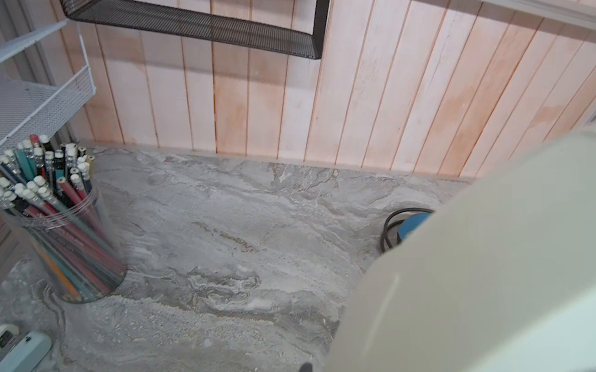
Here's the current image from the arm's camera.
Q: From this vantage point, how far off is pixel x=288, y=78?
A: 63.8cm
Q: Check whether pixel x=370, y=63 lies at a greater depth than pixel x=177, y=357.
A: Yes
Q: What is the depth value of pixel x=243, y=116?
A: 67.9cm
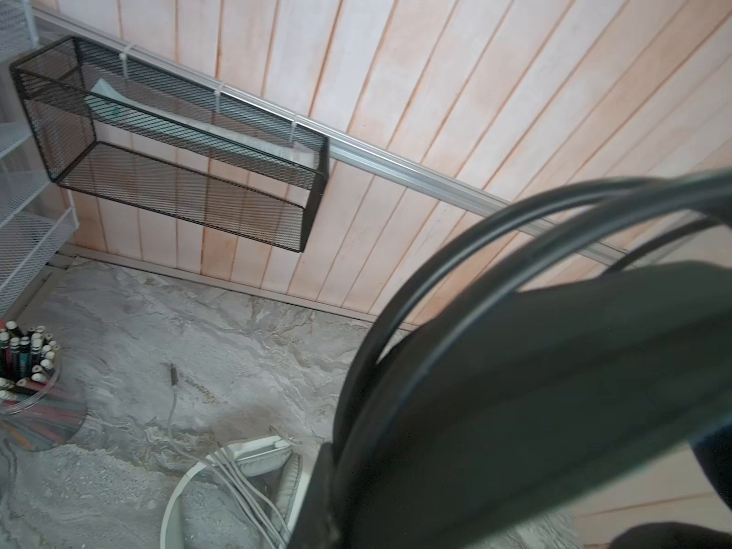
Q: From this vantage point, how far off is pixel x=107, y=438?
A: 42.6cm
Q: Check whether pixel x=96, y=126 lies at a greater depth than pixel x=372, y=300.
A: No
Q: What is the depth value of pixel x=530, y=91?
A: 50.1cm
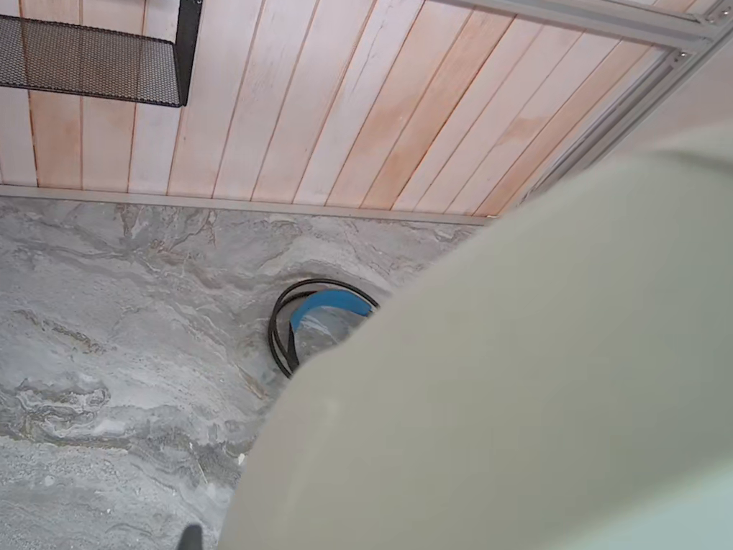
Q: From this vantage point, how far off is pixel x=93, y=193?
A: 65.3cm
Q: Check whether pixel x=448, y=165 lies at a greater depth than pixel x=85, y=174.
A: Yes
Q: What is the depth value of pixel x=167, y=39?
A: 55.9cm
